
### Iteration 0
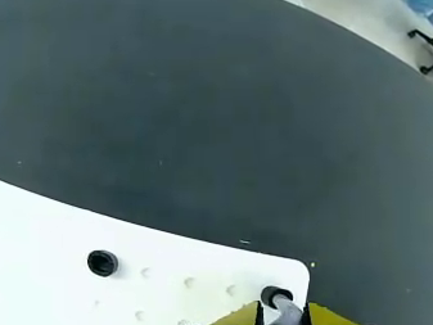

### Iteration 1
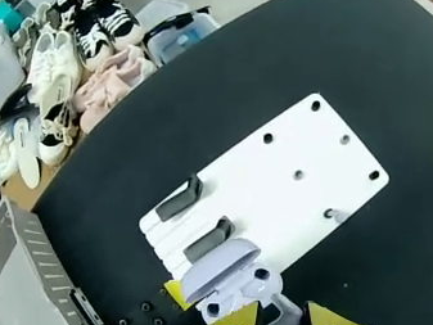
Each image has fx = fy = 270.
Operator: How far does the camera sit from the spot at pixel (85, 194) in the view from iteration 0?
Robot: 12.3 centimetres.
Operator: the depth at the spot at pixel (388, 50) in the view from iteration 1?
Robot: 36.5 centimetres.
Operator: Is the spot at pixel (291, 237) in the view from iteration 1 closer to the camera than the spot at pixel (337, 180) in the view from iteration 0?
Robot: No.
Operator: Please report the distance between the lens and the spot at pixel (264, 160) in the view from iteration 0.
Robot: 14.7 centimetres.
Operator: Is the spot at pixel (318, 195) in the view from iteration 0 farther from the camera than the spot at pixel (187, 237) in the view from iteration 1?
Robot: No.
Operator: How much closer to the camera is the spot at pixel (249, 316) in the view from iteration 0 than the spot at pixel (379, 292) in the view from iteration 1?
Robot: 18.5 centimetres.
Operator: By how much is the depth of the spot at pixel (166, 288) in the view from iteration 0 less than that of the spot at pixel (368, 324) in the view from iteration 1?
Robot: 15.0 centimetres.
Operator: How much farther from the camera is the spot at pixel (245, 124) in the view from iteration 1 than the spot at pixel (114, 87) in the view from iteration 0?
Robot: 22.1 centimetres.
